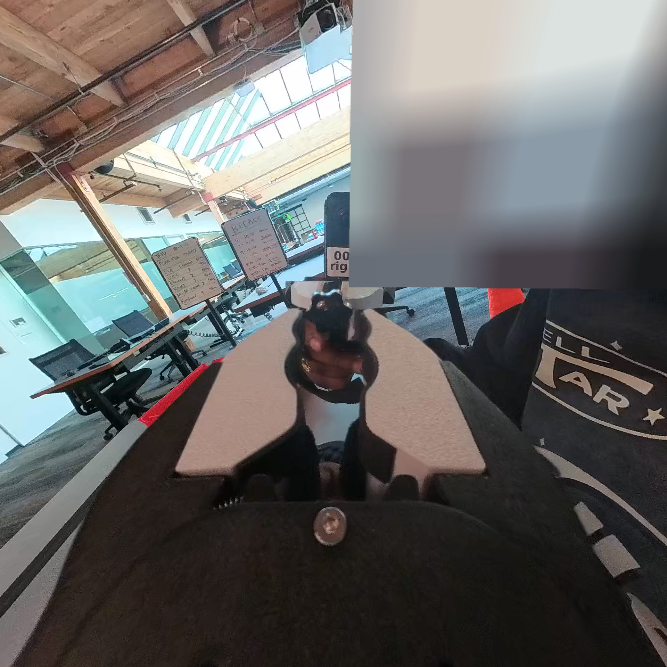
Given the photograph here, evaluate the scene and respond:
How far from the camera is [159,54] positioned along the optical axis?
127.40 inches

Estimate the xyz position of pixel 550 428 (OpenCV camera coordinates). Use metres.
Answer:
(0.181, 0.079, 0.233)

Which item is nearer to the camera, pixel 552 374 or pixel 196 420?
pixel 196 420

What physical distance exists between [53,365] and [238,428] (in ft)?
11.482

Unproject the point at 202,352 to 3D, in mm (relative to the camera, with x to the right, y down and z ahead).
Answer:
(-2041, 300, 4356)

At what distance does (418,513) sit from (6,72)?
16.112 ft

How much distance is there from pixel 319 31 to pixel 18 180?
14.123ft

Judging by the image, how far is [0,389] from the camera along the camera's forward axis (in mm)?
3797

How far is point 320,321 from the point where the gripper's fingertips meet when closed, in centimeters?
1.0

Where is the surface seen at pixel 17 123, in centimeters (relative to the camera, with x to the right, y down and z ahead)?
(-377.9, -251.2, 334.7)

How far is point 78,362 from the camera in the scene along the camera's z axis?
2699mm

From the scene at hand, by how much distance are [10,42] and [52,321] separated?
384.9 cm

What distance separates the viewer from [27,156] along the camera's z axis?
3.704 meters

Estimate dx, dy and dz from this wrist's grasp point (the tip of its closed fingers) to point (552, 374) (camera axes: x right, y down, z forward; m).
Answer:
(0.190, 0.045, 0.098)

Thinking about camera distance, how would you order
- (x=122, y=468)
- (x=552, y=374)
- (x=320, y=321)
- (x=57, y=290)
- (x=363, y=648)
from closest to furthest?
(x=363, y=648)
(x=122, y=468)
(x=320, y=321)
(x=552, y=374)
(x=57, y=290)

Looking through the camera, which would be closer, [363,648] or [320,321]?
[363,648]

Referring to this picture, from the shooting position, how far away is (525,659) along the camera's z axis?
0.036 metres

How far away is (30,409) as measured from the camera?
3.997 meters

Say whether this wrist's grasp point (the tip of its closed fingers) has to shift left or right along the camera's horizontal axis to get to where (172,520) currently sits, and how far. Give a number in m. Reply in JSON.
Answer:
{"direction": "left", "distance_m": 0.030}

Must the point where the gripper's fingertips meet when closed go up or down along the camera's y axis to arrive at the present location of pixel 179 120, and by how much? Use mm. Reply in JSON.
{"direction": "up", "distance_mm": 2767}

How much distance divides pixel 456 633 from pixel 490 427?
0.144 feet

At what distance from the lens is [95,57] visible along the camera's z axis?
2990mm

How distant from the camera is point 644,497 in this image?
15.9 cm

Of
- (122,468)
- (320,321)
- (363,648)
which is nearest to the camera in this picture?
(363,648)

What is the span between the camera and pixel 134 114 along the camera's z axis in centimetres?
343.0

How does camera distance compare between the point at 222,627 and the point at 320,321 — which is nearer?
the point at 222,627

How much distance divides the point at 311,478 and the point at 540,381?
0.875 ft
